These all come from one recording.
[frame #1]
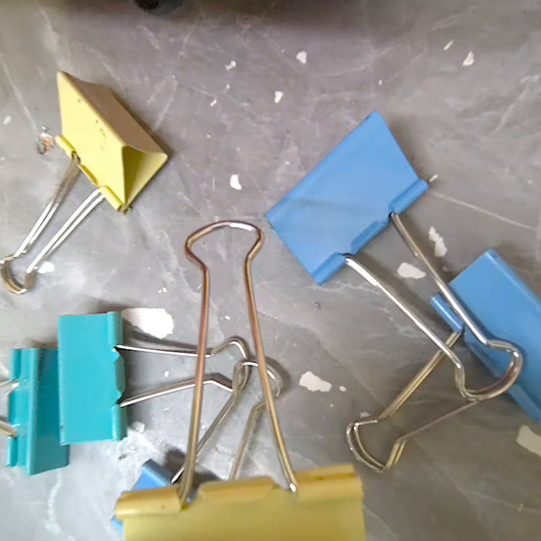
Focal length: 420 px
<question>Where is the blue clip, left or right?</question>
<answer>right</answer>
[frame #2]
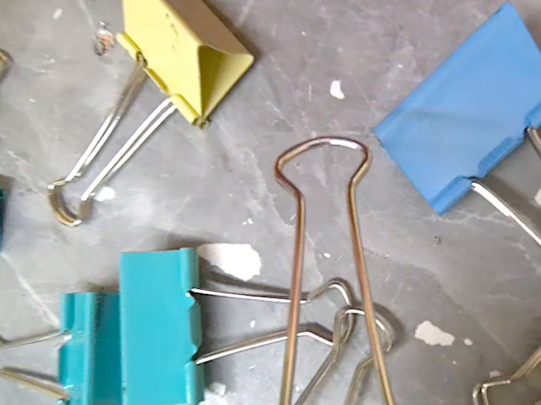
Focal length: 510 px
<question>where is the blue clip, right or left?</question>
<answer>right</answer>
